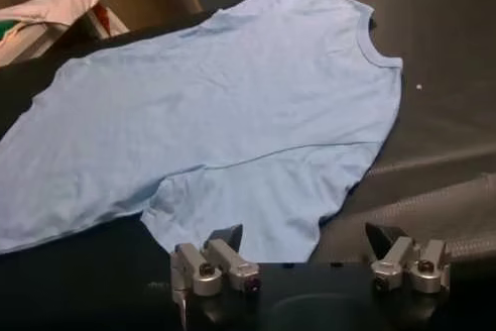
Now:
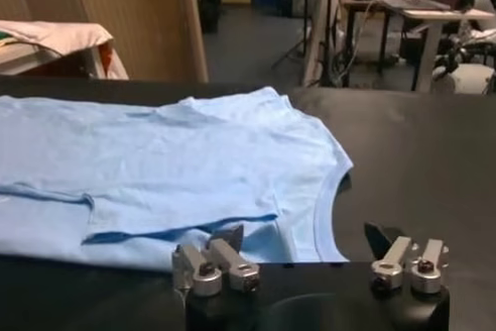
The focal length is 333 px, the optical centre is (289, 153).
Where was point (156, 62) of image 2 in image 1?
[145, 9]
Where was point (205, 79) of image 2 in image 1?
[198, 8]
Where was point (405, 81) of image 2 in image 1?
out of view
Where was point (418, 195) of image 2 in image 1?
[432, 41]
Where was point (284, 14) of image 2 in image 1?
out of view
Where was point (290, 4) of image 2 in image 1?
out of view
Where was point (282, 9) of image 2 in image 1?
out of view
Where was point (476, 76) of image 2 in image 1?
out of view
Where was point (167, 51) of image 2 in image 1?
out of view
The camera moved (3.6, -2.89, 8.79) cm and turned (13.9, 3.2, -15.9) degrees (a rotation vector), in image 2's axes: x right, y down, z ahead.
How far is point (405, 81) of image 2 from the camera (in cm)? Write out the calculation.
Match in image 1: out of view, so can't triangulate
Estimated depth ≈ 310.8 cm
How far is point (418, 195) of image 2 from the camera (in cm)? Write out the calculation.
Match in image 1: (432, 41)
Lens distortion: small
Without the rotation = (432, 41) rotated by (-13.9, -3.2, 15.9) degrees = (419, 164)
Shift in y = 164 − 195 = -31 px
Pixels from centre = 164 − 153 = 11 px
Depth = (focal length × move down − pixels from centre × move ahead) ÷ shift = (333 × (-2.89) − 11 × 8.79) ÷ (-31) = (-962.37 − 96.69) ÷ (-31) = -1059.06 ÷ (-31) = 34.2 cm
